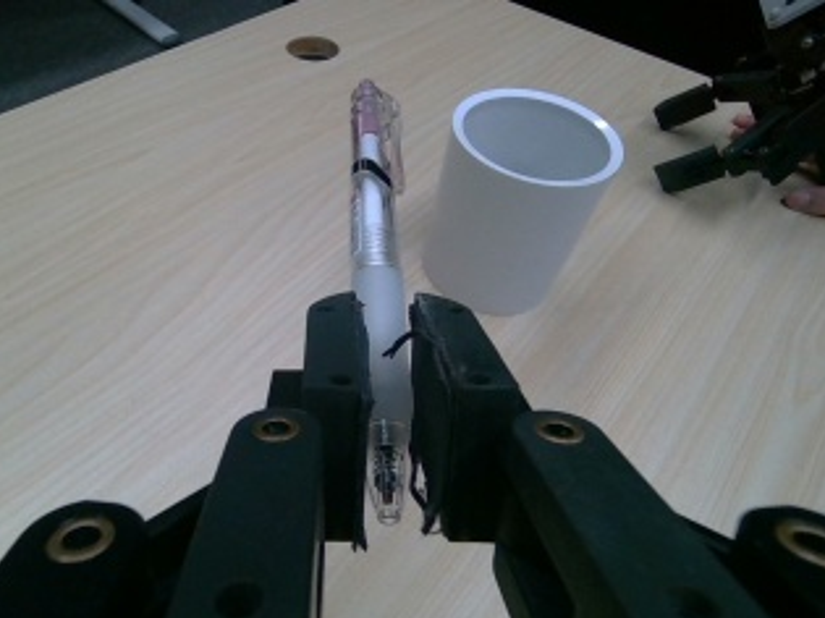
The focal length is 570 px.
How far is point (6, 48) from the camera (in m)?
1.66
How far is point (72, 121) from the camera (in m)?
0.43
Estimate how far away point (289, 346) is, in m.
0.31
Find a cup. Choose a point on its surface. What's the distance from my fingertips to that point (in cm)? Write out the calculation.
Where the fingertips would meet: pixel (386, 352), depth ≈ 11.4 cm
Cup: pixel (522, 197), depth ≈ 27.0 cm
Ahead = object depth - fingertip depth = 27.0 - 11.4 = 15.6 cm
Right of the fingertips ≈ 7.8 cm
Down from the fingertips ≈ -6.3 cm
Distance = sqrt(ahead^2 + right^2 + down^2) = sqrt(15.6^2 + 7.8^2 + (-6.3)^2) = 18.5 cm
